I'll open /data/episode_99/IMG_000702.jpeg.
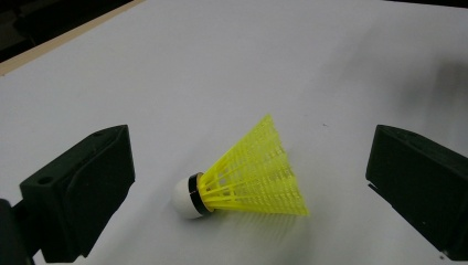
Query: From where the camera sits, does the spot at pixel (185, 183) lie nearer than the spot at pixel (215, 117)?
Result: yes
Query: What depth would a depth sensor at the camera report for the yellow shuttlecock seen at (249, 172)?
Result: 13.1 centimeters
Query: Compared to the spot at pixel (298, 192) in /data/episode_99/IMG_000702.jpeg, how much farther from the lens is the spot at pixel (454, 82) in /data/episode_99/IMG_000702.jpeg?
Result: 11.1 centimeters
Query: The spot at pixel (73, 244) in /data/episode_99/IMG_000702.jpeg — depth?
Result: 6.2 centimeters
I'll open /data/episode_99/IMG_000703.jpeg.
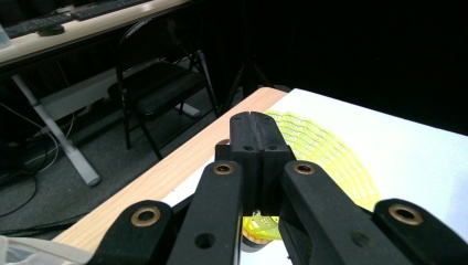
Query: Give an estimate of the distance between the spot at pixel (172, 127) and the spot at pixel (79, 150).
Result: 60.0 centimeters
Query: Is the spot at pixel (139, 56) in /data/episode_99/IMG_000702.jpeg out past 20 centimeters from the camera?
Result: yes
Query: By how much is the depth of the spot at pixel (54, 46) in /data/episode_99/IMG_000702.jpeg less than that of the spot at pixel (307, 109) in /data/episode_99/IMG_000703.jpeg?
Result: 14.6 centimeters
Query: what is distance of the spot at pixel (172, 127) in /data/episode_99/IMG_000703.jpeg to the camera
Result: 160.3 centimeters
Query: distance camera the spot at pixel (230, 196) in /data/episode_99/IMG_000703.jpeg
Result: 6.4 centimeters
